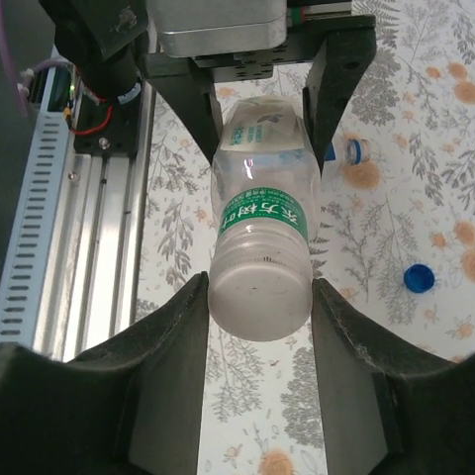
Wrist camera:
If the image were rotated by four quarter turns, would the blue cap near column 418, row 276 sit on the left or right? right
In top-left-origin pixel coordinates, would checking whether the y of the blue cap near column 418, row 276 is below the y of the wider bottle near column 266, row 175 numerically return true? no
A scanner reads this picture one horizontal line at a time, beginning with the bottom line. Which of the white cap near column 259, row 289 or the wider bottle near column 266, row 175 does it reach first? the white cap
